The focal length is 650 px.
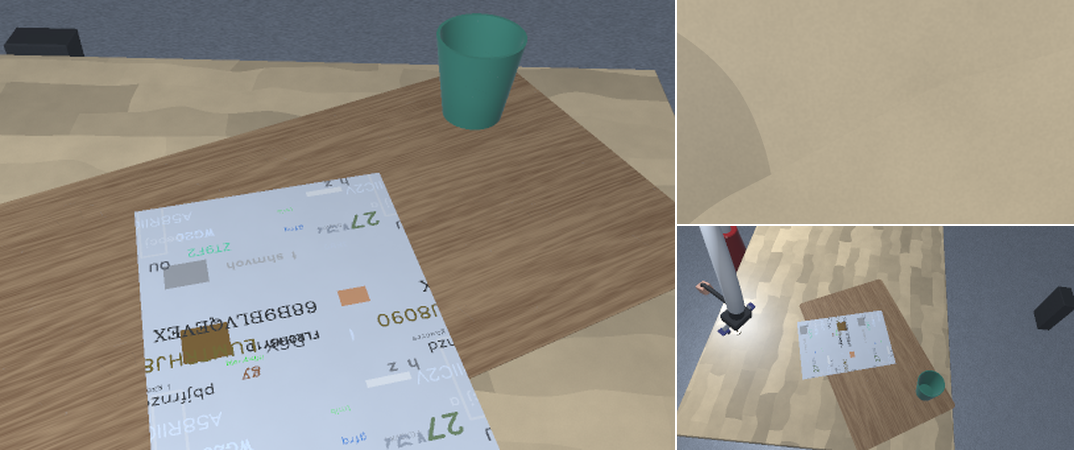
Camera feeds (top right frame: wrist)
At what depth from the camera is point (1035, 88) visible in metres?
0.12

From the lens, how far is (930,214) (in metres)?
0.13

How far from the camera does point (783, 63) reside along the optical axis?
12.5cm

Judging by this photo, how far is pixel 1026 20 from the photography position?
12.1 centimetres

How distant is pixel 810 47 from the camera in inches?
4.87

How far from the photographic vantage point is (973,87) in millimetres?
125

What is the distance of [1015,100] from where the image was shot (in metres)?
0.12

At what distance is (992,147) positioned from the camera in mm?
128
